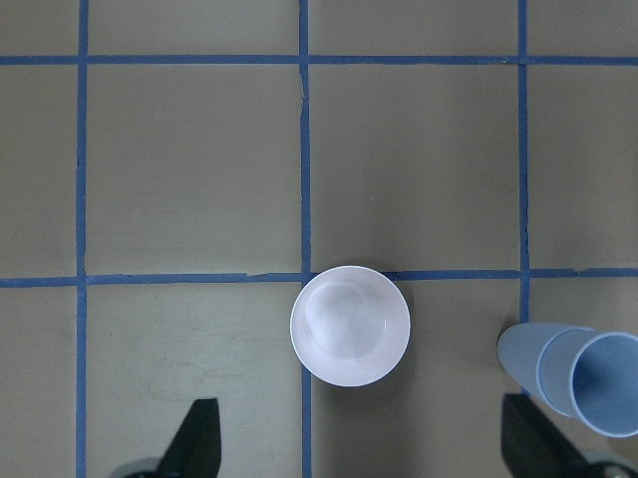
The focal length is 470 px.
Nearer to camera: the spot at pixel (182, 458), or the spot at pixel (150, 108)?
A) the spot at pixel (150, 108)
B) the spot at pixel (182, 458)
Answer: B) the spot at pixel (182, 458)
Estimate, in the real 3D scene, the distance from the spot at pixel (182, 458) to the spot at pixel (243, 399).
A) 686 mm
B) 411 mm
Answer: B) 411 mm
Distance from the spot at pixel (67, 170) to the spot at pixel (150, 108)?
A) 110 mm
B) 33 mm
C) 18 mm
D) 61 mm
Answer: A) 110 mm
i need the depth for the spot at pixel (546, 423)
A) 42 mm
B) 120 mm
C) 71 mm
Answer: B) 120 mm
What distance is the spot at pixel (257, 335) from the camera at?
A) 834 mm
B) 299 mm
C) 499 mm
Answer: C) 499 mm
